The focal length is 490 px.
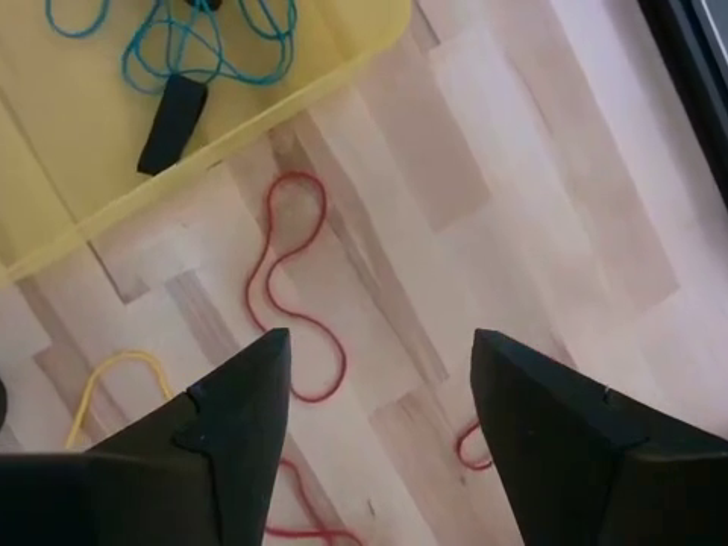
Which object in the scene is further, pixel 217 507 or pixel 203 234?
pixel 203 234

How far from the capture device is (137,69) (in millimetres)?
262

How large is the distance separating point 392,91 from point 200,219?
132mm

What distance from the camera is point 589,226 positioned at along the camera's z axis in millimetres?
314

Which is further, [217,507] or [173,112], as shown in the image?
[173,112]

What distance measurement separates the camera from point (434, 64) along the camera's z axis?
0.29m

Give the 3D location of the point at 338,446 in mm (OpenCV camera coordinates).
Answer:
(-15, 104, 295)

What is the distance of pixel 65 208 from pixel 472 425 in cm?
26.8

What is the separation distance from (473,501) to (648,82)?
285mm

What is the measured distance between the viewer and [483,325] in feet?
1.00

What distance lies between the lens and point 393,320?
297mm

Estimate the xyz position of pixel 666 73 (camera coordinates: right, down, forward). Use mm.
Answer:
(191, -126, 317)

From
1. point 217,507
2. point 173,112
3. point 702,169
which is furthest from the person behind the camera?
point 702,169

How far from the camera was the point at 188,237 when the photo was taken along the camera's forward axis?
0.897 ft

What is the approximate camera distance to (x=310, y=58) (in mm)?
277

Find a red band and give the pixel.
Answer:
(267, 287)

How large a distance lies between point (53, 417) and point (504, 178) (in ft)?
0.97

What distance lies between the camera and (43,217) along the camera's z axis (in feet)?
0.85
